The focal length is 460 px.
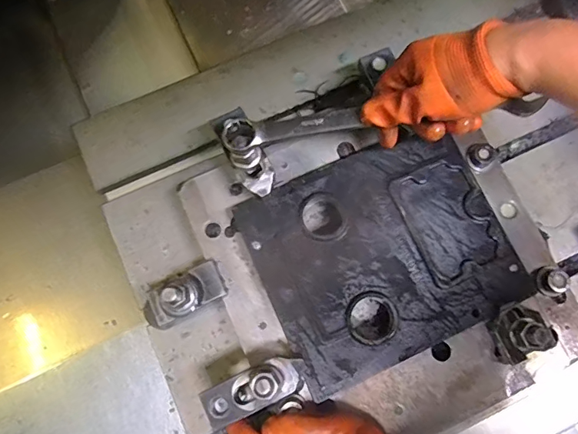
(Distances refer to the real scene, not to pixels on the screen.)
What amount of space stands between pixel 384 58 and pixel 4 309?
0.539 metres

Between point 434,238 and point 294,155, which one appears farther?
point 294,155

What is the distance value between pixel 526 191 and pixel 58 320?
22.73 inches

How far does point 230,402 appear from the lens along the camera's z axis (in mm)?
438

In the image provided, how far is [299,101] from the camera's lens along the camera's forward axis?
0.556m

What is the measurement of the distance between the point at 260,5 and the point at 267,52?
1.325ft

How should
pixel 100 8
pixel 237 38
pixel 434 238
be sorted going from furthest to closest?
pixel 100 8
pixel 237 38
pixel 434 238

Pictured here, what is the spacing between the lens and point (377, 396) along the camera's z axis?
1.504ft

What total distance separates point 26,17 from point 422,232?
1.146 meters

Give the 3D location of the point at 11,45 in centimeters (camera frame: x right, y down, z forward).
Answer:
(-65.5, -40.6, 114.6)

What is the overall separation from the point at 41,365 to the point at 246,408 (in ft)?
0.926

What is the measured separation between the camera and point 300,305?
464 mm

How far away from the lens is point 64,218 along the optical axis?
23.74 inches

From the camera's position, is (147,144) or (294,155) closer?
(294,155)

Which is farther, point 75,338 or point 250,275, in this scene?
point 75,338

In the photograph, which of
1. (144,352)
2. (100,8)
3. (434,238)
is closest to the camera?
(434,238)

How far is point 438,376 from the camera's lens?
0.457 m

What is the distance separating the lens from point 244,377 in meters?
0.435

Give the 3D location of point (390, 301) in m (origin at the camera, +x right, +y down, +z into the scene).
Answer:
(0.102, 0.085, 0.454)

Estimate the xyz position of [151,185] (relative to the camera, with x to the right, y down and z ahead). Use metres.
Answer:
(-0.161, -0.037, 0.555)

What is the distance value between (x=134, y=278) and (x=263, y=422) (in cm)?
21.7

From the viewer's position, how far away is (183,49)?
103.6 centimetres

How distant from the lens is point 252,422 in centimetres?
44.3
